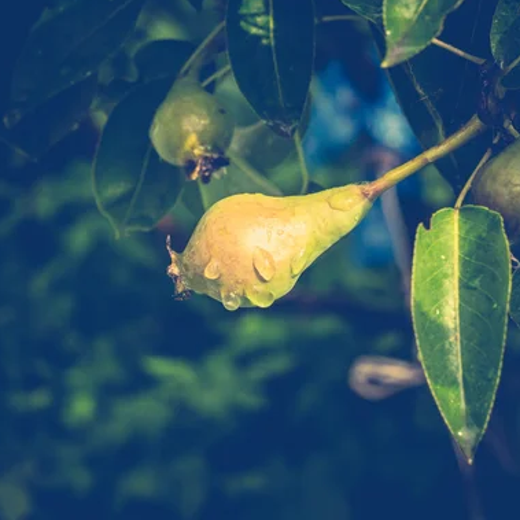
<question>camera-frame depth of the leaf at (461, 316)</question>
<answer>That's 29.7 centimetres.</answer>
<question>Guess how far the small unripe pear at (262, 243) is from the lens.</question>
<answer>Looks like 31.0 centimetres.</answer>
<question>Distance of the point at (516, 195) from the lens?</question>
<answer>I'd say 30.0 centimetres.</answer>
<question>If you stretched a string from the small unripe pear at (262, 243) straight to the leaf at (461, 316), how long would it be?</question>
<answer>Estimated: 5.0 centimetres.</answer>
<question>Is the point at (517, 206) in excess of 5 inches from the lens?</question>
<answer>Yep</answer>
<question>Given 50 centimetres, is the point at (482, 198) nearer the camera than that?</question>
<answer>Yep</answer>
